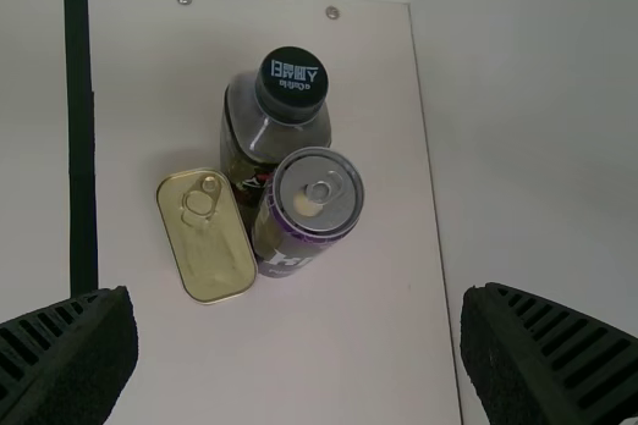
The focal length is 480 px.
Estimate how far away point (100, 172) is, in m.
0.387
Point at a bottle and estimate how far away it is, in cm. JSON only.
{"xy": [276, 116], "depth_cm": 27.8}
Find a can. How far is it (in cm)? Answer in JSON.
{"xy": [314, 192], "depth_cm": 27.7}
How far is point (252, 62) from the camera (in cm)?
44.1
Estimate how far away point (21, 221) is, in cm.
36.5
